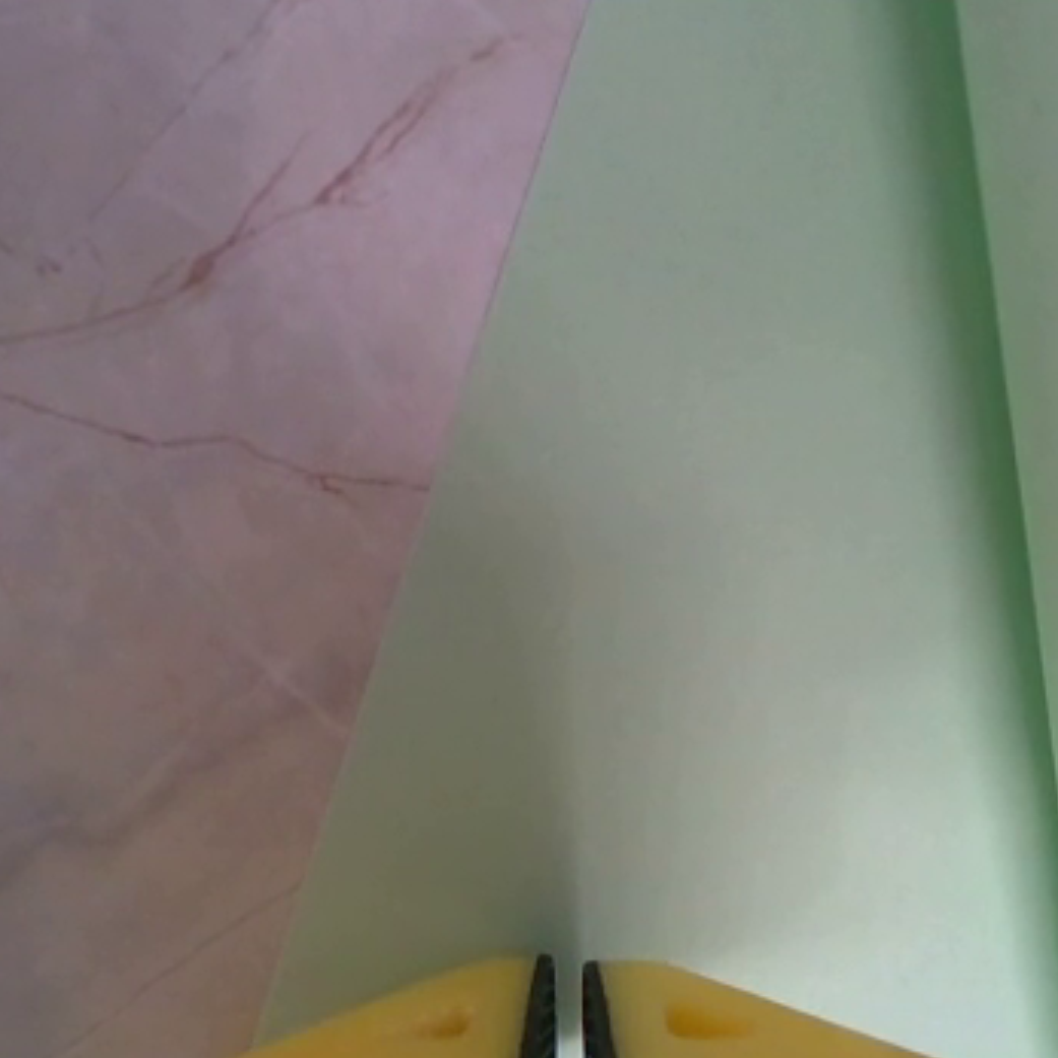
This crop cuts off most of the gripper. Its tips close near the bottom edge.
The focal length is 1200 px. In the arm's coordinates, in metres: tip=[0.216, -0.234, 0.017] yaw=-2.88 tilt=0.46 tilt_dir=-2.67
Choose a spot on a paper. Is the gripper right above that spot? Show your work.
Paper: pixel (821, 535)
Spot straight below the gripper: (555, 1002)
Offset right in the picture ≈ 0.022 m
Offset up in the picture ≈ 0.037 m
Picture right, in the arm's axes = (cos(yaw), sin(yaw)) = (cos(-2.88), sin(-2.88)) = (-0.966, -0.259)
Picture up, in the arm's axes = (-sin(yaw), cos(yaw)) = (0.259, -0.966)
Move = offset right · picture right + offset up · picture up = 0.022 · (-0.966, -0.259) + 0.037 · (0.259, -0.966) = (-0.012, -0.041) m
New position = tip + move = (0.216, -0.234) + (-0.012, -0.041) = (0.204, -0.275) m
Length of the move = √((-0.012)² + (-0.041)²) = 0.043 m
Lined up (within 0.02 m)? 0.043 ≥ 0.02, so no
